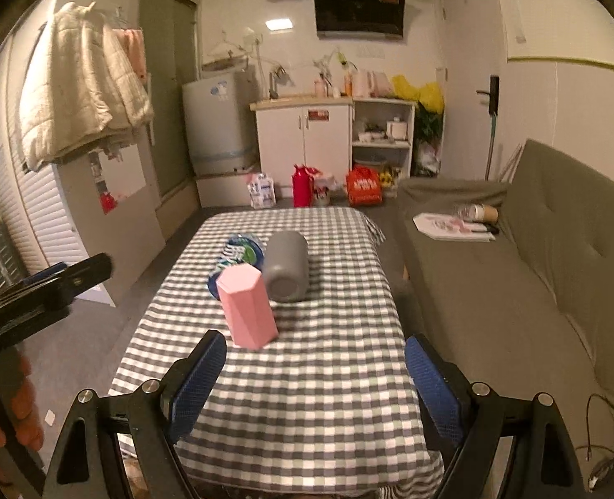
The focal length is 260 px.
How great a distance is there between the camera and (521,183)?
0.783m

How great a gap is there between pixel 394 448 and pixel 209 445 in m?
0.188

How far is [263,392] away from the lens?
0.254 meters

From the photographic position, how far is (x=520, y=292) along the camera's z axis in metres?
0.603

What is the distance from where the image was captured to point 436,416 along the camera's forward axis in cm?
6.7

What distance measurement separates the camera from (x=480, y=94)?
3.688ft

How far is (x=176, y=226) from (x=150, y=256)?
16.04 inches

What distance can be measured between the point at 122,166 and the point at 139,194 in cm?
22.8

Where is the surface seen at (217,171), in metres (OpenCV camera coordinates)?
(-0.718, -0.625, 1.912)

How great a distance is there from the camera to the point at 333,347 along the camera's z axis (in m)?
0.300

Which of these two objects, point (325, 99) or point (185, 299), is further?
point (325, 99)

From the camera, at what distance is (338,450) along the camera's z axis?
0.192 m

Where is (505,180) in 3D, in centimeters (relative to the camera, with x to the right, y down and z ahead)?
(101.3, -37.4, 99.8)

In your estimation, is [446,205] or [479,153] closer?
[446,205]

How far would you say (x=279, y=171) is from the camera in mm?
1968

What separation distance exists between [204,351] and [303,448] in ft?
0.628

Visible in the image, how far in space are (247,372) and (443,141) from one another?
2250mm

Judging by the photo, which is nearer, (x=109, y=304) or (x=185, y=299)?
(x=185, y=299)

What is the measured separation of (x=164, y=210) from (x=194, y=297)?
150.9cm

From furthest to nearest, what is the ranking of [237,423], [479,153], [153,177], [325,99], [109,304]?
[325,99] > [153,177] > [479,153] > [109,304] > [237,423]

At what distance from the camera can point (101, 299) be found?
1.086 m

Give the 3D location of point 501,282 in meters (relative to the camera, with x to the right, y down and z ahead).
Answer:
(0.629, 0.096, 0.654)

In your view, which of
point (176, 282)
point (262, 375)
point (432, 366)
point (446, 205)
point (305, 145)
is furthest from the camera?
point (305, 145)
